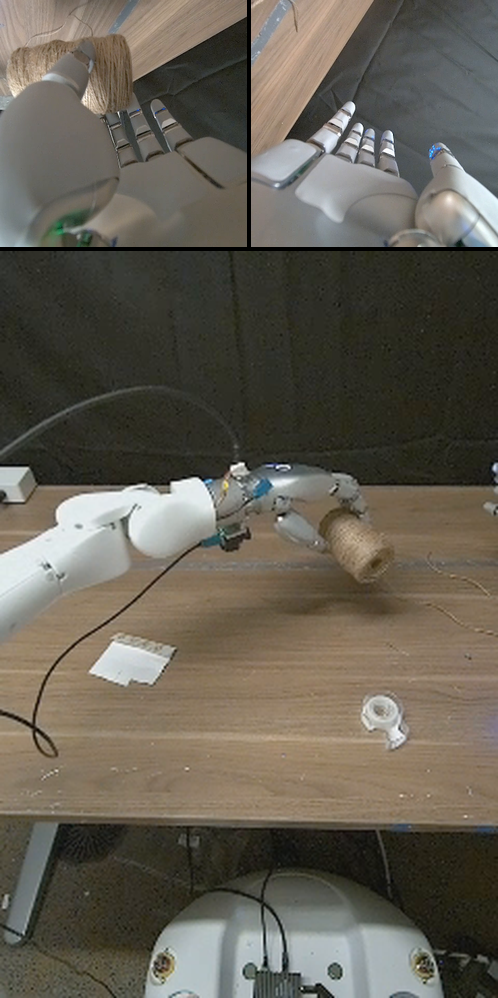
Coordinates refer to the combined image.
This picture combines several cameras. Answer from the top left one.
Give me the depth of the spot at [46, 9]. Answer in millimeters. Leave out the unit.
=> 249
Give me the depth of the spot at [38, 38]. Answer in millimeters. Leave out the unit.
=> 313
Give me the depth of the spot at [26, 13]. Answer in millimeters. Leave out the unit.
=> 248
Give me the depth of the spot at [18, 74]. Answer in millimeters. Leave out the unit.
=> 123
